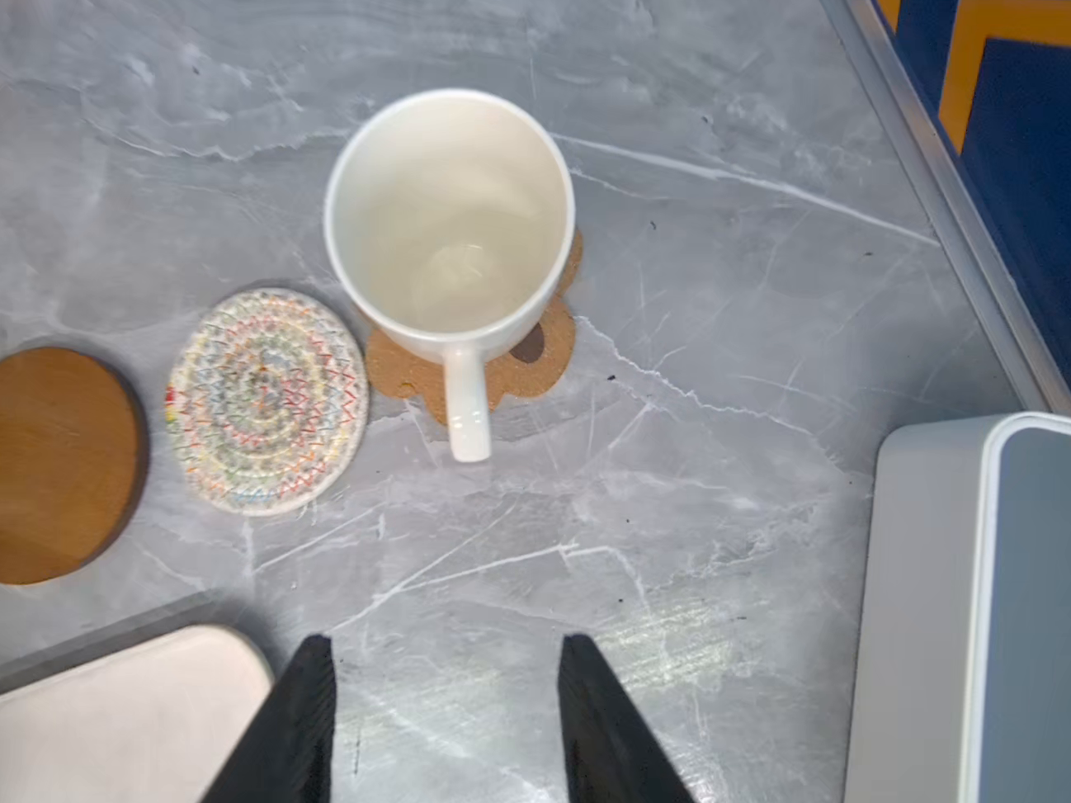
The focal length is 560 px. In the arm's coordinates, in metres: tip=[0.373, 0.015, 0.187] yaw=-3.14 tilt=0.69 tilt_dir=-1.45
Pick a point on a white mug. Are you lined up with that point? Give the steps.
White mug: pixel (446, 209)
Going straight down, the gripper lands at: (485, 542)
Error right in the picture: about -0.014 m
Error up in the picture: about 0.135 m
Picture right, in the arm's axes = (cos(yaw), sin(yaw)) = (cos(-3.14), sin(-3.14)) = (-1.000, -0.002)
Picture up, in the arm's axes = (-sin(yaw), cos(yaw)) = (0.002, -1.000)
Move = error right * picture right + error up * picture up = -0.014 * (-1.000, -0.002) + 0.135 * (0.002, -1.000) = (0.014, -0.135) m
Target = tip + move = (0.373, 0.015) + (0.014, -0.135) = (0.387, -0.120) m
Distance to move = sqrt(0.014^2 + (-0.135)^2) = 0.136 m
Lined up (within 0.02 m)? 0.136 >= 0.02, so no
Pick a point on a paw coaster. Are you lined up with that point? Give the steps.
Paw coaster: pixel (404, 374)
Going straight down, the gripper lands at: (485, 542)
Error right in the picture: about -0.039 m
Error up in the picture: about 0.075 m
Picture right, in the arm's axes = (cos(yaw), sin(yaw)) = (cos(-3.14), sin(-3.14)) = (-1.000, -0.002)
Picture up, in the arm's axes = (-sin(yaw), cos(yaw)) = (0.002, -1.000)
Move = error right * picture right + error up * picture up = -0.039 * (-1.000, -0.002) + 0.075 * (0.002, -1.000) = (0.039, -0.075) m
Target = tip + move = (0.373, 0.015) + (0.039, -0.075) = (0.412, -0.060) m
Distance to move = sqrt(0.039^2 + (-0.075)^2) = 0.085 m
Lined up (within 0.02 m)? 0.085 >= 0.02, so no
